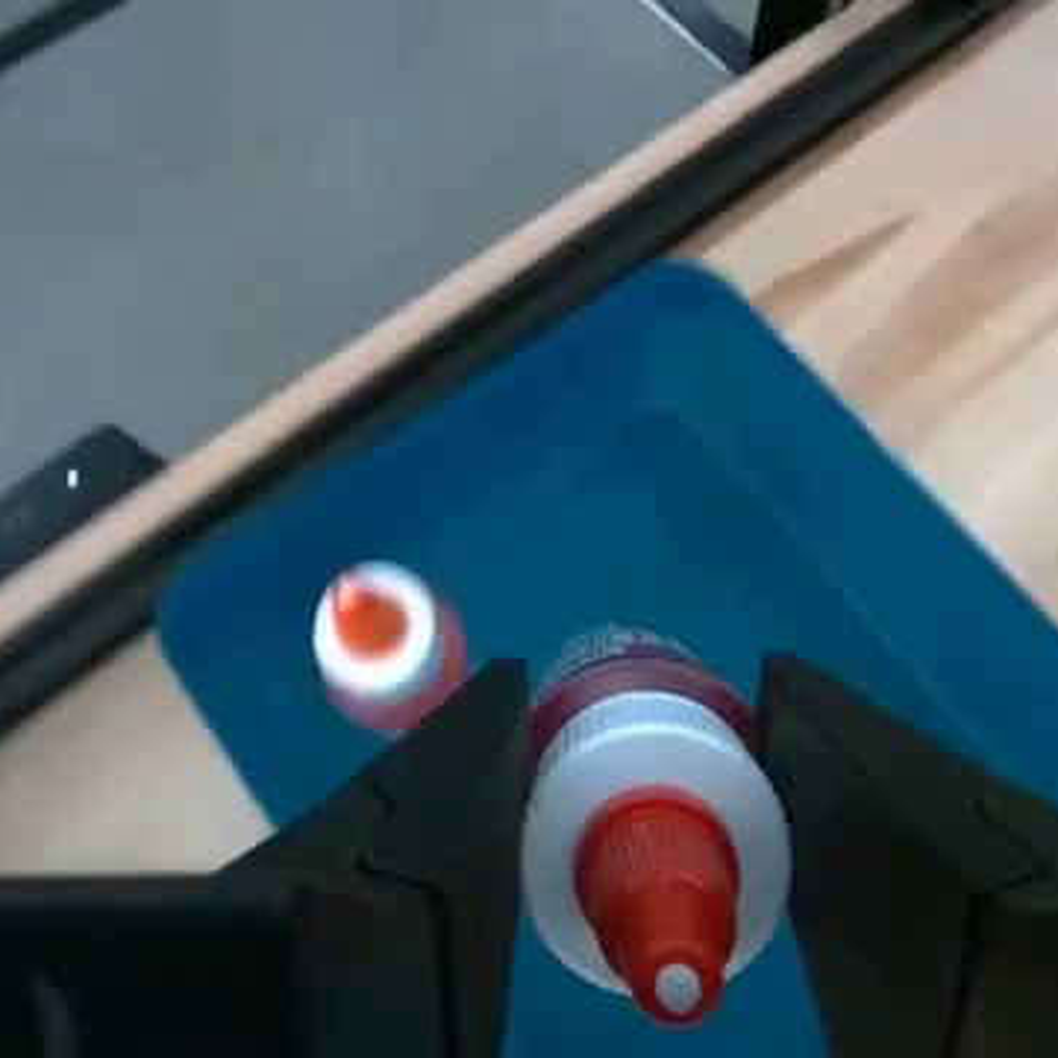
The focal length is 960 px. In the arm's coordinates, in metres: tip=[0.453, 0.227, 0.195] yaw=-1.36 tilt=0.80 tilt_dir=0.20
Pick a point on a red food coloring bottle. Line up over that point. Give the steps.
Red food coloring bottle: pixel (636, 809)
Spot straight below the gripper: (656, 703)
Error right in the picture ≈ -0.004 m
Error up in the picture ≈ -0.014 m
Picture right, in the arm's axes = (cos(yaw), sin(yaw)) = (cos(-1.36), sin(-1.36)) = (0.209, -0.978)
Picture up, in the arm's axes = (-sin(yaw), cos(yaw)) = (0.978, 0.209)
Move = error right * picture right + error up * picture up = -0.004 * (0.209, -0.978) + (-0.014) * (0.978, 0.209) = (-0.015, 0.001) m
Target = tip + move = (0.453, 0.227) + (-0.015, 0.001) = (0.438, 0.228) m
Distance to move = sqrt((-0.015)^2 + 0.001^2) = 0.015 m
Already lined up (within 0.02 m)? 0.015 < 0.02, so yes
